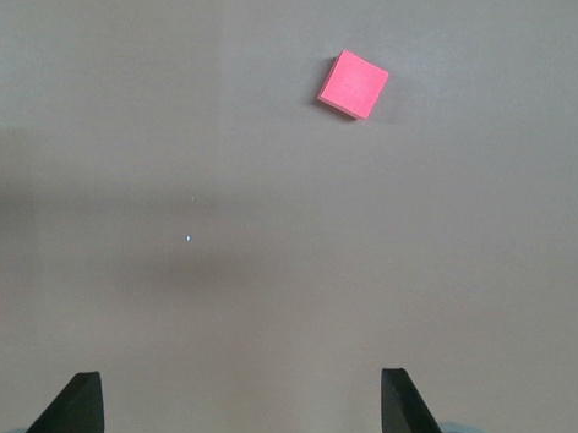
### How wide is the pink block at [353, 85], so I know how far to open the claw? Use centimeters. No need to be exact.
6

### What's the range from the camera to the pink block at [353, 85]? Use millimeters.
552

